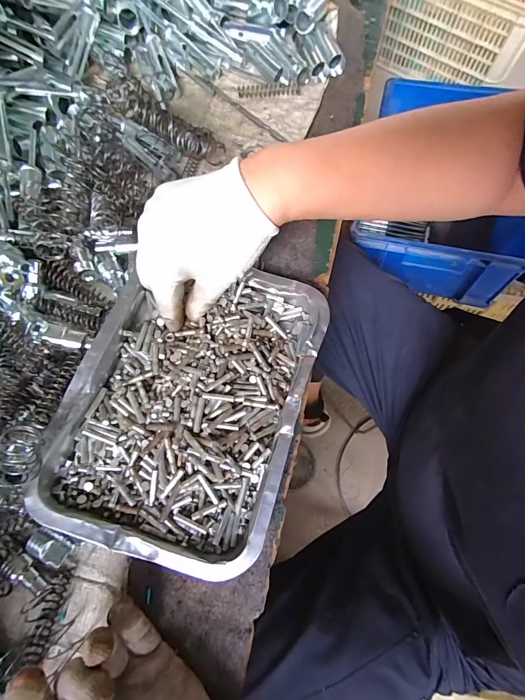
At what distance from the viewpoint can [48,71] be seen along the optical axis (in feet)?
1.498

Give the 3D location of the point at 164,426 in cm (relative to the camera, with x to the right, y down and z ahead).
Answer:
(-7.7, 6.3, 27.9)

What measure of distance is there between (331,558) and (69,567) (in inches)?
11.02

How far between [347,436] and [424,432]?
1.727 ft

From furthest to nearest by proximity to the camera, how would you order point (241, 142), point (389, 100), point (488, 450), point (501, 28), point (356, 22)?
1. point (501, 28)
2. point (389, 100)
3. point (356, 22)
4. point (241, 142)
5. point (488, 450)

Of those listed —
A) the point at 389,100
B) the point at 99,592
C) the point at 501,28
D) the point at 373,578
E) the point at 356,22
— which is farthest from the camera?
the point at 501,28

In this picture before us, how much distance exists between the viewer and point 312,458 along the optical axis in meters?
0.833

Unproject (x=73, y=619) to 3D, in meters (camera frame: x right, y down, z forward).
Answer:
(-0.142, 0.204, 0.256)

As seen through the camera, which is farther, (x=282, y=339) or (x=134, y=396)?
(x=282, y=339)

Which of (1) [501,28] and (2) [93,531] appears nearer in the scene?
(2) [93,531]

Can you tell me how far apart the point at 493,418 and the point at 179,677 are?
277 millimetres

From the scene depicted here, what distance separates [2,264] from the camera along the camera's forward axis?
0.316 metres

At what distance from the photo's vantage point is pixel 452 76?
130.0 cm

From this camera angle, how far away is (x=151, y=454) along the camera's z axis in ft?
0.906

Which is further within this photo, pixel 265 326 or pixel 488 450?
pixel 265 326

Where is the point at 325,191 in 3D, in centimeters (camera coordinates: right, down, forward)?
(4.4, -10.7, 24.9)

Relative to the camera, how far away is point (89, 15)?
0.438 m

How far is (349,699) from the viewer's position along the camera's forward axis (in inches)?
12.34

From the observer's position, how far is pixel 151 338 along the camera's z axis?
0.315 metres

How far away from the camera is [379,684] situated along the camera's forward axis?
319mm

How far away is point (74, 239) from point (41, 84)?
207 millimetres

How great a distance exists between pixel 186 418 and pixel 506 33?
155.5 cm

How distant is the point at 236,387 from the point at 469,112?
0.267m
